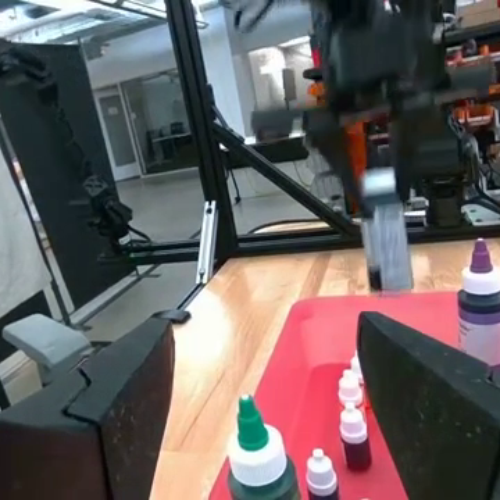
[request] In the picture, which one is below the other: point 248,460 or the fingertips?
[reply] Point 248,460
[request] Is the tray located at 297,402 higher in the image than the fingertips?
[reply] No
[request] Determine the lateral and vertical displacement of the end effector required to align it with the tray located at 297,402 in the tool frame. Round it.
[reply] Right 5 centimeters, then down 20 centimeters
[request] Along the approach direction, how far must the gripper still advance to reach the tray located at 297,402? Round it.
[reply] 22 centimeters
